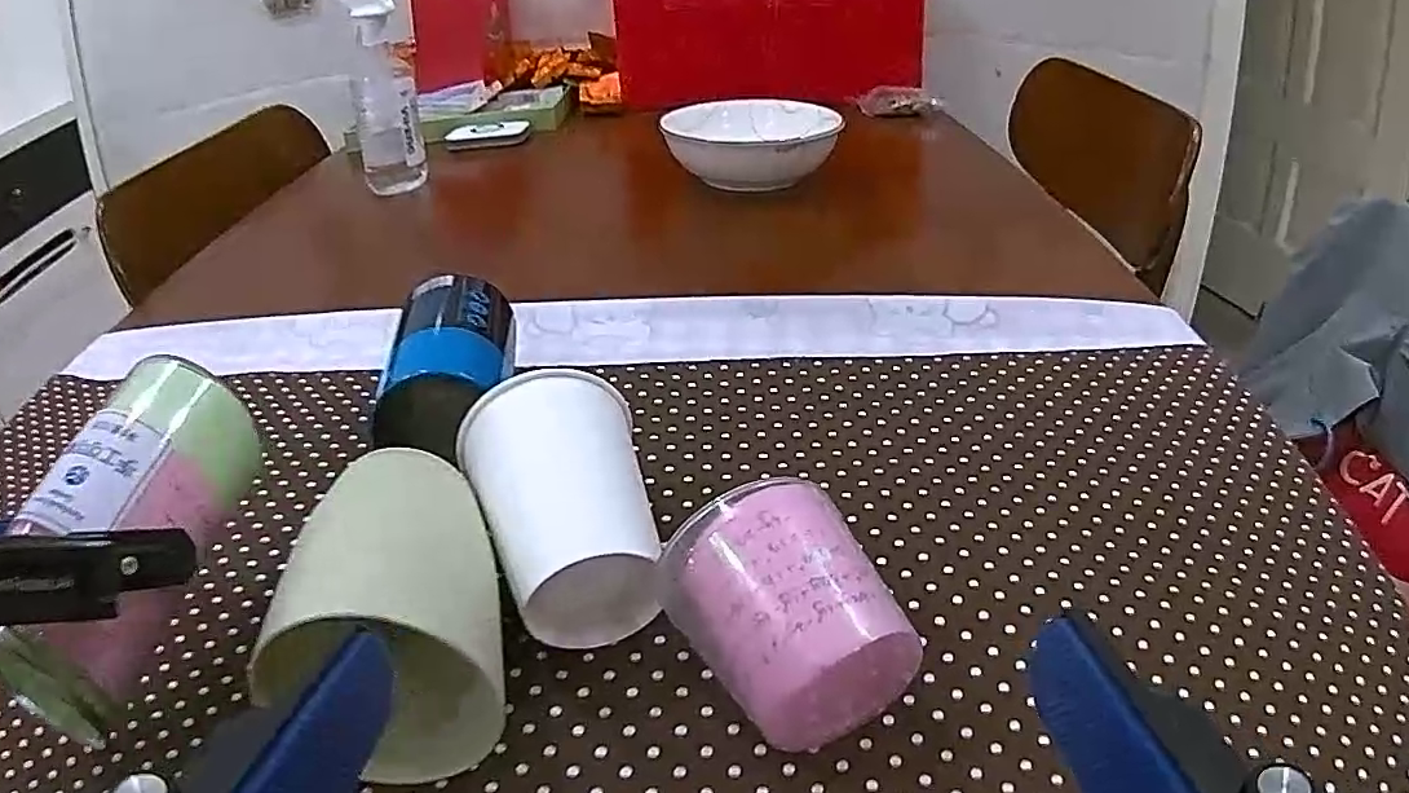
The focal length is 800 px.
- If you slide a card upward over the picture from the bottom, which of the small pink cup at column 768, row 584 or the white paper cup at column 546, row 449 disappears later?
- the white paper cup
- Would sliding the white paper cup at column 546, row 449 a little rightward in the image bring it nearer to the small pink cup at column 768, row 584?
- yes
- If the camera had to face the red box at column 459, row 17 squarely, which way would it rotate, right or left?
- left
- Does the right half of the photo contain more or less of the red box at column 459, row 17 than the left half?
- less
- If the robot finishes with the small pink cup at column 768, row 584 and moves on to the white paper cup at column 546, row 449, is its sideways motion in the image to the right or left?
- left
